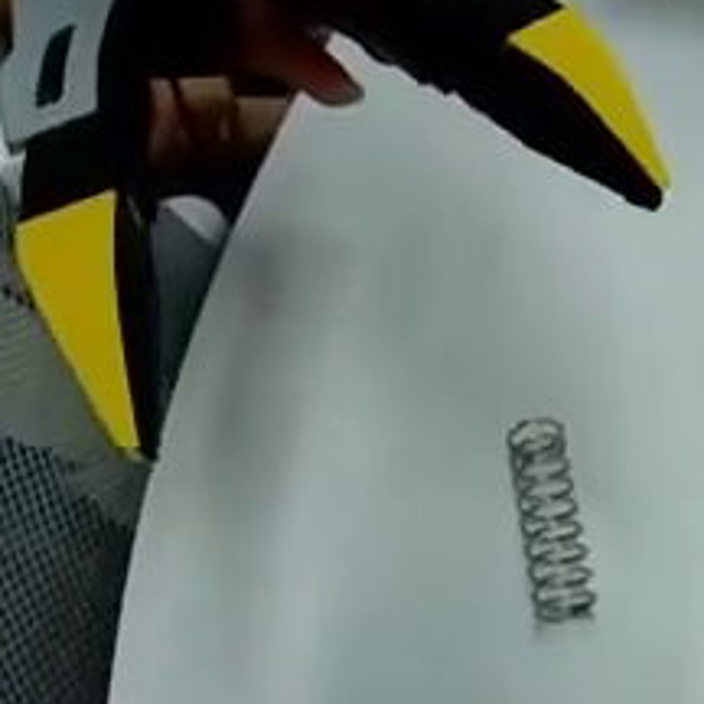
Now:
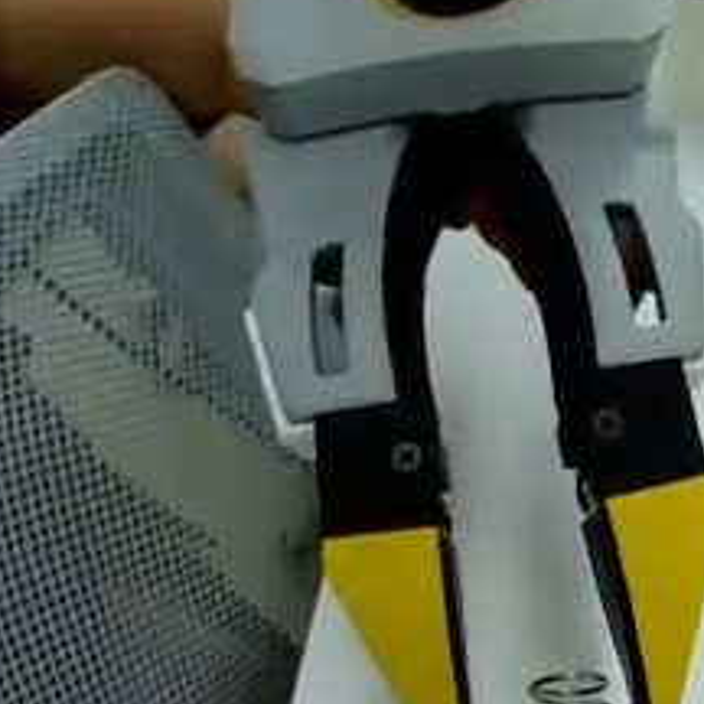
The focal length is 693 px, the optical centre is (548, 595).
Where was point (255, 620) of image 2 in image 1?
[110, 522]
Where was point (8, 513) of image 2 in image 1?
out of view
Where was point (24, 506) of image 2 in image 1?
out of view
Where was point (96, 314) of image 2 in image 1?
out of view
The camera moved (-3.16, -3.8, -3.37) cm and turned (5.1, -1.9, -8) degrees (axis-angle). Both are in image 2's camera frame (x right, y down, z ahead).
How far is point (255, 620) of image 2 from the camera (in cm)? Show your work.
In image 1: (110, 522)
Lens distortion: too large to triangulate
Depth ≈ 25.0 cm
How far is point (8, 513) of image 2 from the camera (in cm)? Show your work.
In image 1: out of view, so can't triangulate
Depth ≈ 15.0 cm
